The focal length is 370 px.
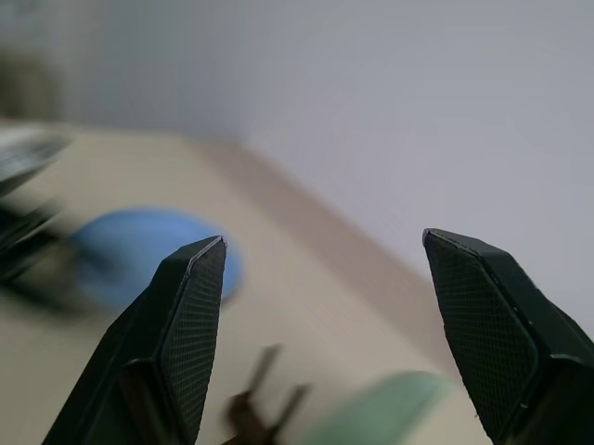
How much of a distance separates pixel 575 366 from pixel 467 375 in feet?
0.086

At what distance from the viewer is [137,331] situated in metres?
0.062

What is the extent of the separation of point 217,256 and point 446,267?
5.7cm

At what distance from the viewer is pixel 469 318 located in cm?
7.8

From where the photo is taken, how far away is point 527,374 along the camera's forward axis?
60mm

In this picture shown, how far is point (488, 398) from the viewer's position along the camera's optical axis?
0.232ft

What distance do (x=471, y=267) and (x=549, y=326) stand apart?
18 millimetres

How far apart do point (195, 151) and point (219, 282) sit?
0.803 metres

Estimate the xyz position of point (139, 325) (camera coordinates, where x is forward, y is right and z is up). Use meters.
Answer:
(0.063, -0.026, -0.018)

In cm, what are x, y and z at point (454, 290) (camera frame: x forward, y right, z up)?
(8.5, 3.8, -1.6)

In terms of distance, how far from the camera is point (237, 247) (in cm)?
56.2

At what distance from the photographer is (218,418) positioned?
1.029 ft

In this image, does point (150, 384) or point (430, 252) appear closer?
point (150, 384)

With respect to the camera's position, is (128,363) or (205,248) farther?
(205,248)

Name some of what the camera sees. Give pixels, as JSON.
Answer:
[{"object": "blue plate", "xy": [139, 251]}]

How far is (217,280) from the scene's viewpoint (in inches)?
3.77

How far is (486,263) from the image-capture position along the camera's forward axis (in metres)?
0.073
